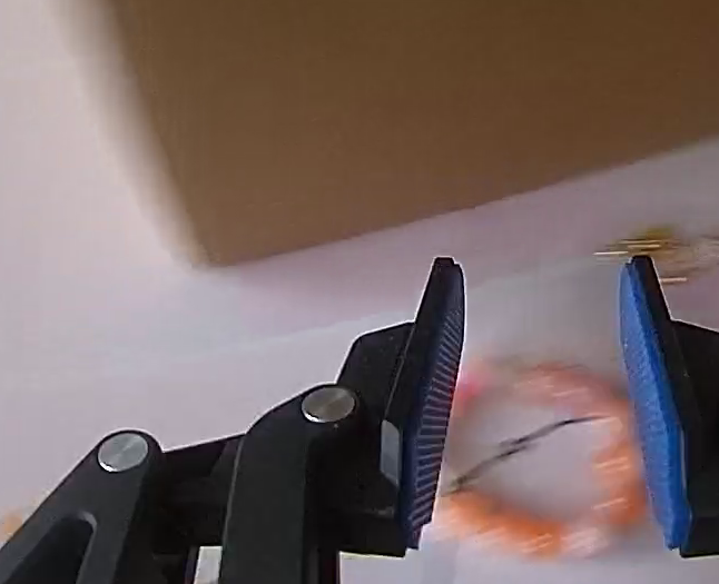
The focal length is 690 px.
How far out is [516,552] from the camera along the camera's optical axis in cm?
13.8

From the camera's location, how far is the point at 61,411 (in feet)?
0.497

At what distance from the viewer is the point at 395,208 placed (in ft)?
0.525

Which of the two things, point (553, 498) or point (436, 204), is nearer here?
point (553, 498)

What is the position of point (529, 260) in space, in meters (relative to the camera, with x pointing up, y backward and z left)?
(0.007, -0.166, -0.042)

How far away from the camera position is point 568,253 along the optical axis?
0.167 m

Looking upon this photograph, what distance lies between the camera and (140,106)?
109mm

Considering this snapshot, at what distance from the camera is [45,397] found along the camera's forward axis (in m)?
0.153

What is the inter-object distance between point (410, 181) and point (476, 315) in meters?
0.036

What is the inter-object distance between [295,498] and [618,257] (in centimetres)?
12.3

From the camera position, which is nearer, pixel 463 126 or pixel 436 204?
pixel 463 126

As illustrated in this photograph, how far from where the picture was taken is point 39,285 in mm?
164

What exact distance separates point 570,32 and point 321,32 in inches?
1.82

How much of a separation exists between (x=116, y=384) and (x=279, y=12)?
3.85 inches

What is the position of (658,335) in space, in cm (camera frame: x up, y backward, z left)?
(-0.7, -8.6, -3.9)

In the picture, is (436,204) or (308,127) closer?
(308,127)

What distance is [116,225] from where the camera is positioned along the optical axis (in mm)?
171
